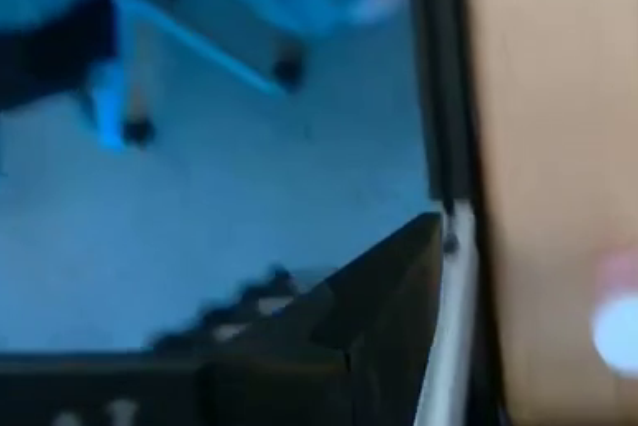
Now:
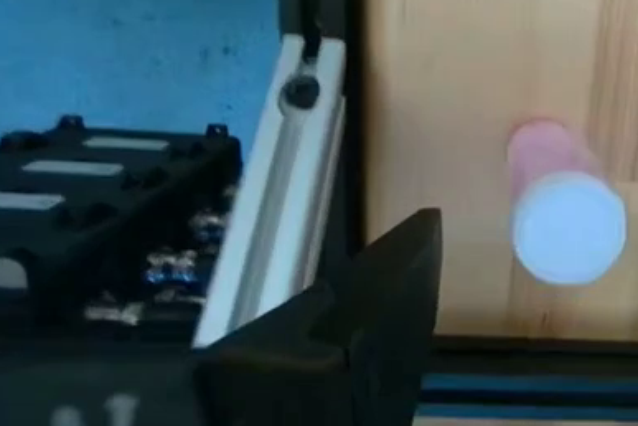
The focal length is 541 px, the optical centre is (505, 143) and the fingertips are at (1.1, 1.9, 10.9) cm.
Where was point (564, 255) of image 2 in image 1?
[637, 347]
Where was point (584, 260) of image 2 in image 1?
out of view
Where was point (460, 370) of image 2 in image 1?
out of view
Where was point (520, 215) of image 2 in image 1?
[598, 326]
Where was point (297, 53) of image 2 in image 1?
[444, 218]
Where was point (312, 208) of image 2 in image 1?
[460, 347]
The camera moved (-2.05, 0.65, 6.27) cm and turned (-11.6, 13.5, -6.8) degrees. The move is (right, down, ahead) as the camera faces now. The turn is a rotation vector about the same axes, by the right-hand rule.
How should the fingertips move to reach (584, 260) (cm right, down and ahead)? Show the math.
Same point in image 1: out of view, so can't triangulate
Estimated depth ≈ 11.7 cm
Right of the camera = (x - centre x) · depth / focal length = (584 - 505) · 11.7 / 541 = 1.7 cm
Down from the camera = (y - centre y) · depth / focal length = (260 - 143) · 11.7 / 541 = 2.5 cm
Offset = (right, down, depth) - fingertips = (1.7, 2.5, 11.7) - (1.1, 1.9, 10.9) = (0.6, 0.6, 0.8) cm
Would the fingertips close on that exact spot? yes
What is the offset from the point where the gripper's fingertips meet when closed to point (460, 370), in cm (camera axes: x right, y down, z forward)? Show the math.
Same point in image 1: out of view, so can't triangulate
Estimated depth ≈ 18.6 cm
Right of the camera = (x - centre x) · depth / focal length = (460 - 505) · 18.6 / 541 = -1.5 cm
Down from the camera = (y - centre y) · depth / focal length = (370 - 143) · 18.6 / 541 = 7.8 cm
Offset = (right, down, depth) - fingertips = (-1.5, 7.8, 18.6) - (1.1, 1.9, 10.9) = (-2.6, 5.9, 7.7) cm
Would the fingertips close on that exact spot? no
